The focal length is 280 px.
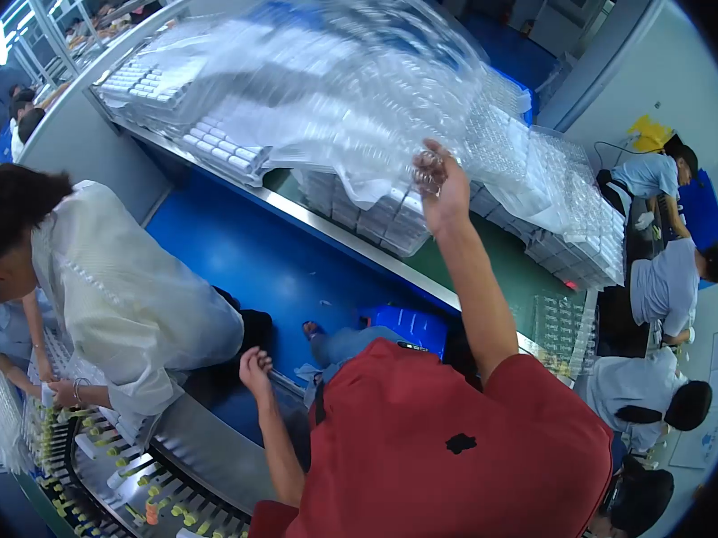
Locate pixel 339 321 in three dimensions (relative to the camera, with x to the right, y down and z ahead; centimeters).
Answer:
(-10.5, 28.4, 148.8)

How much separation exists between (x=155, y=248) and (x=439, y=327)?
91.2 cm

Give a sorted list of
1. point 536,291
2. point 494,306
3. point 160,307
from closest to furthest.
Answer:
point 494,306 < point 160,307 < point 536,291

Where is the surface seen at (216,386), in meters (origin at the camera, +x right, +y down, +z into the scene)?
(-0.530, 0.449, 0.871)

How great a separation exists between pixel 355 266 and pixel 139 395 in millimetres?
1273

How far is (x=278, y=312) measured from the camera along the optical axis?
143.4 cm

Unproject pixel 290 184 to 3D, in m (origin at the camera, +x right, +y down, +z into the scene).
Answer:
(-0.213, -0.267, 0.821)

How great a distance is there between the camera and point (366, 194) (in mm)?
543

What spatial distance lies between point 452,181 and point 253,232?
1.285 metres

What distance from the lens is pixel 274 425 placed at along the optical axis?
18.93 inches

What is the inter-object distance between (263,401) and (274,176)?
0.653 metres

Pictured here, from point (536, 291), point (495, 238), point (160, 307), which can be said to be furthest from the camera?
point (495, 238)

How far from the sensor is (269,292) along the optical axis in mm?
1454

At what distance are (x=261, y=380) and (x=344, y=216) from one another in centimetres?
48.0

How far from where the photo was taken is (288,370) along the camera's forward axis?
4.530 ft

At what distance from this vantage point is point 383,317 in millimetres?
932

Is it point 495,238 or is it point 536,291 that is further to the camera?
point 495,238

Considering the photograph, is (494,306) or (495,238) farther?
(495,238)

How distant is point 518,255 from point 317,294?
1039 mm

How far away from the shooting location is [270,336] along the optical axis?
135.9 cm

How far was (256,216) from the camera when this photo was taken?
4.657 feet

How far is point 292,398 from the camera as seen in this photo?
1.317 metres

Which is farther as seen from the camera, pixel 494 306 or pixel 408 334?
pixel 408 334
